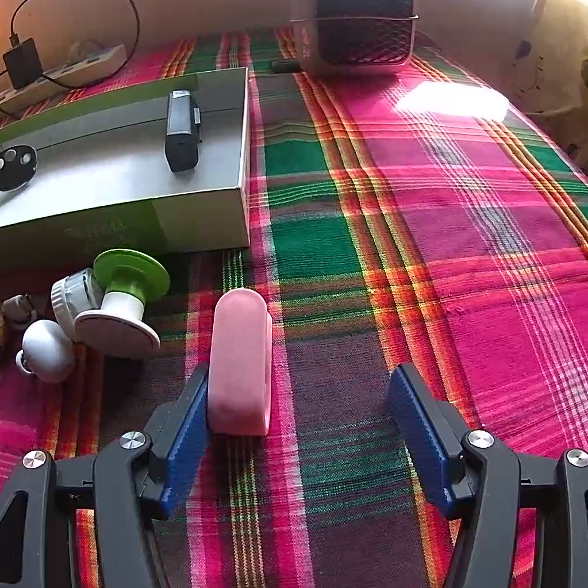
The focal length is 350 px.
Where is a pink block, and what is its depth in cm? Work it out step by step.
Location: (242, 325)
Endpoints: (210, 361), (271, 362)
Apparent span = sqrt((271 - 210)**2 + (362 - 361)**2) = 61 px
Actual span ~ 1.9 cm
Distance from the camera = focal length * actual span / apparent span = 350 * 1.9 / 61 = 10.9 cm
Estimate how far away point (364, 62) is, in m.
0.273
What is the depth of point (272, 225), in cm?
17.2
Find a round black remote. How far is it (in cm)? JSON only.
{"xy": [12, 166], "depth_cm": 19.1}
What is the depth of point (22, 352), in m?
0.115
